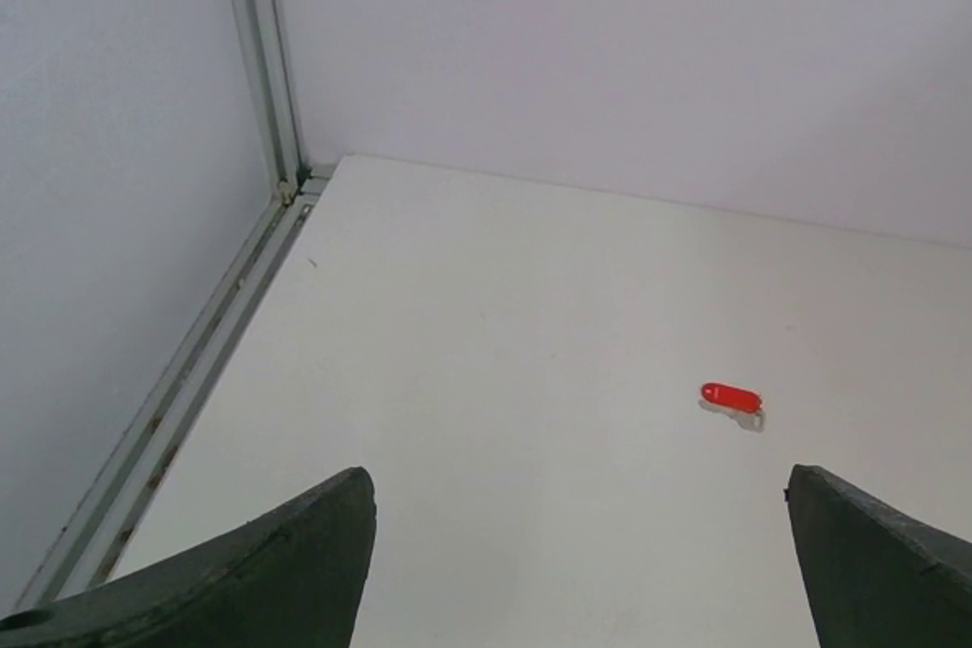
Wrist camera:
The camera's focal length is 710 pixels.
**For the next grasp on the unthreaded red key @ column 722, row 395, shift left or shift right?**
right

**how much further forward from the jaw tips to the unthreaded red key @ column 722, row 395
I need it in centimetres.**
27 centimetres

